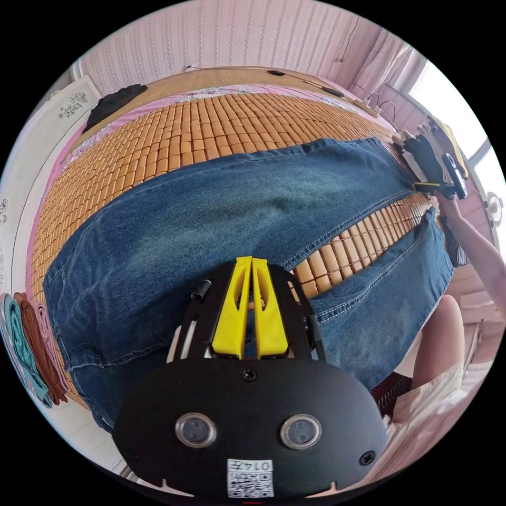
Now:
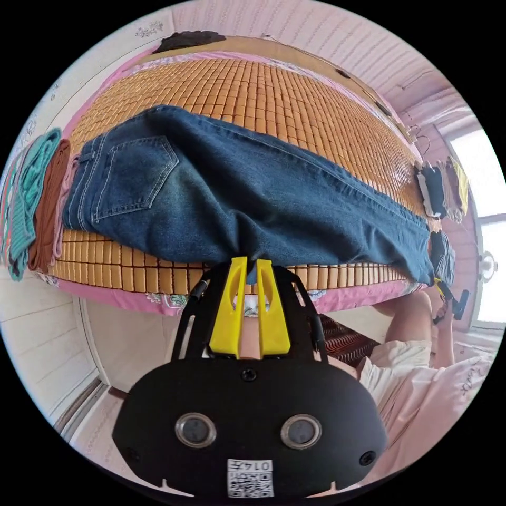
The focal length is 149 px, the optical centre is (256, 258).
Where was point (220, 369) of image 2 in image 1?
on the gripper
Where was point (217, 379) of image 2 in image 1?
on the gripper
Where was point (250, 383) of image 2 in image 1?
on the gripper
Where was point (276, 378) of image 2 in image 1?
on the gripper
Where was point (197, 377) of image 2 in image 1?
on the gripper
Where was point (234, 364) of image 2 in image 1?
on the gripper
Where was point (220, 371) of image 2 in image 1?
on the gripper
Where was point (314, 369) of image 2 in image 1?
on the gripper
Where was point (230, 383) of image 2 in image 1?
on the gripper
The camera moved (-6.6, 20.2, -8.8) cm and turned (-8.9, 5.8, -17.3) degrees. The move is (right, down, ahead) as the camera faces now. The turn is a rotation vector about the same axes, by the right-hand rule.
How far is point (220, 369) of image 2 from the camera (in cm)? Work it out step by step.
Match in image 1: it moves with the camera, so can't triangulate
Depth ≈ 4.7 cm
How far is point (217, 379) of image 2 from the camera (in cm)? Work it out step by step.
Match in image 1: it moves with the camera, so can't triangulate
Depth ≈ 4.3 cm
